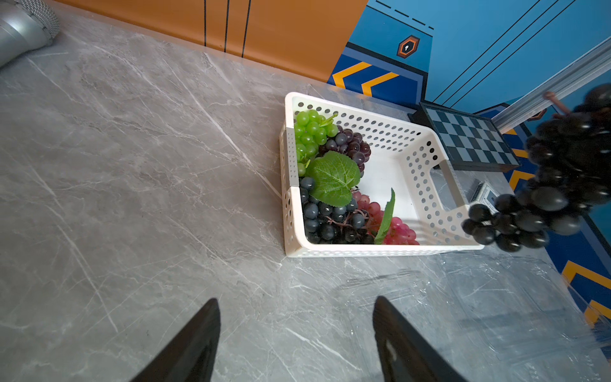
From the camera, how far is point [542, 37]?
That's 47.6 centimeters.
which is deeper point [418, 84] or point [354, 202]
That's point [418, 84].
How far back from the lens is point [539, 41]?
It's about 48.3 centimeters away.
how far apart point [45, 135] and point [507, 53]
Estimated: 85.8 centimeters.
Determine whether point [170, 240] or point [507, 53] is closer to the camera.
I'd say point [170, 240].
